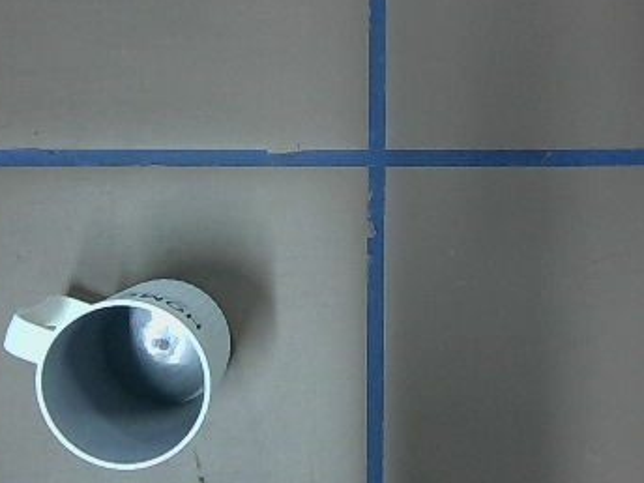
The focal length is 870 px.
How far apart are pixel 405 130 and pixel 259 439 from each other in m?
0.204

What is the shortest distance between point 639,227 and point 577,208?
0.127ft

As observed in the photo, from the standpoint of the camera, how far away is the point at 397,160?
0.507 metres

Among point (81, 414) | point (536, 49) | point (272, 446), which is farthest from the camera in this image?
point (272, 446)

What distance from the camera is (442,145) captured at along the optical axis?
50.5 centimetres

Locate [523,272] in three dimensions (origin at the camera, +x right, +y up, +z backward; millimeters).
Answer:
(120, -18, -512)

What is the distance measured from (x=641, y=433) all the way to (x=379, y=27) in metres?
0.290

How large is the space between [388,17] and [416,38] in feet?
0.067

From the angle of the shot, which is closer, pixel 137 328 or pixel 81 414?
pixel 81 414

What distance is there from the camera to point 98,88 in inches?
20.03

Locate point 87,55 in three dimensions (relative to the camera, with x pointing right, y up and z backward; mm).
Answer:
(-136, 108, -507)

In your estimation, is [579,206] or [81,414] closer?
[81,414]

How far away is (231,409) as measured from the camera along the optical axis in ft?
1.732

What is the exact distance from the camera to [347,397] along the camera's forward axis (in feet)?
1.719

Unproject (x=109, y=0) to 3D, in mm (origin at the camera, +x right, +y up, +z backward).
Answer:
(-123, 139, -503)

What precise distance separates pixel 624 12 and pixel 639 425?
0.812ft

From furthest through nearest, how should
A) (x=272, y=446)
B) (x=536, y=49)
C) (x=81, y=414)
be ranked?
(x=272, y=446) → (x=536, y=49) → (x=81, y=414)

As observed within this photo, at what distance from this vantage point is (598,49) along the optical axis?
496 millimetres

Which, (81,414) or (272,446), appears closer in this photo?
(81,414)

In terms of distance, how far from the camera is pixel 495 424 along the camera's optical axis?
20.56 inches

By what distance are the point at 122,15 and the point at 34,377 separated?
0.220 meters

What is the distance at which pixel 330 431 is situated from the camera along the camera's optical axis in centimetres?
52.7

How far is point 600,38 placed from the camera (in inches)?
19.48
